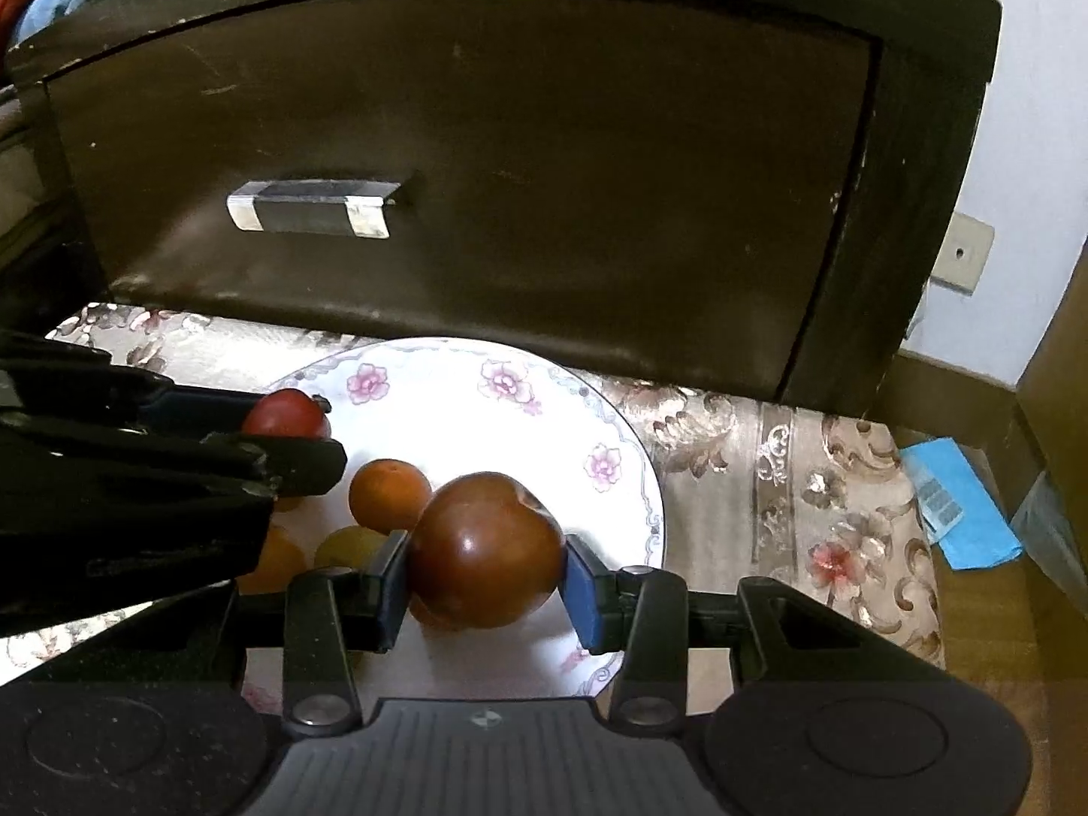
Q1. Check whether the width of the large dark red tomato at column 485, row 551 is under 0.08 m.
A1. Yes

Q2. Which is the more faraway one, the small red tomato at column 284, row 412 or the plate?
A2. plate

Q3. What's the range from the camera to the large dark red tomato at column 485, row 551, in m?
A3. 0.117

